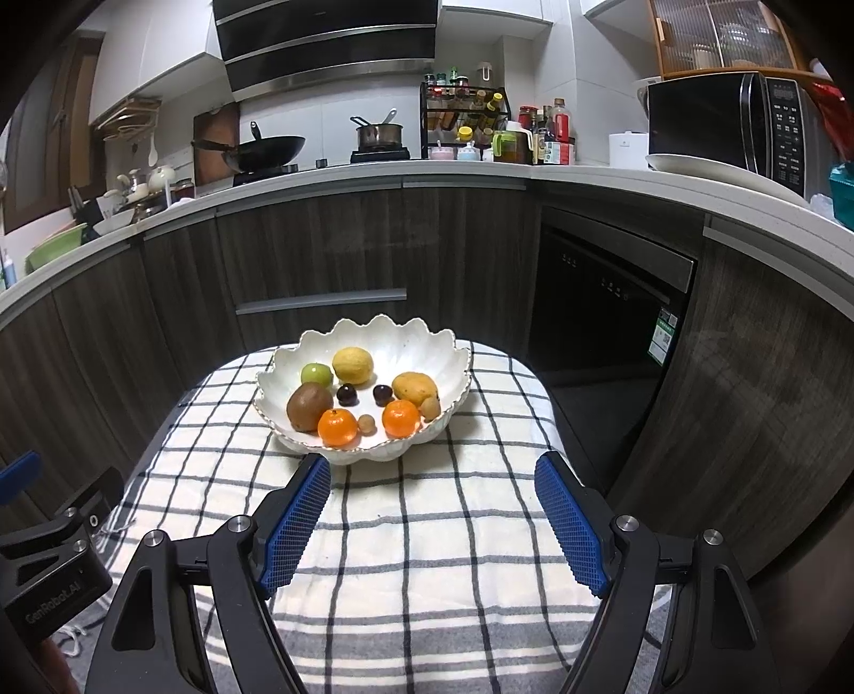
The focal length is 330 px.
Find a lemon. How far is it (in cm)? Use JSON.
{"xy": [352, 364], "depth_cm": 45.3}
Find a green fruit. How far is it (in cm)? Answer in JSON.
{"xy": [315, 373], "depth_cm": 43.7}
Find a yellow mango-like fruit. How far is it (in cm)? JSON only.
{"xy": [415, 386], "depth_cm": 41.9}
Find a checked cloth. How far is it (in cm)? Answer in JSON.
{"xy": [427, 534], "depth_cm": 28.9}
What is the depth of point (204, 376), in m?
1.087
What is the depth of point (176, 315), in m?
0.932
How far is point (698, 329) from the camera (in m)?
0.346
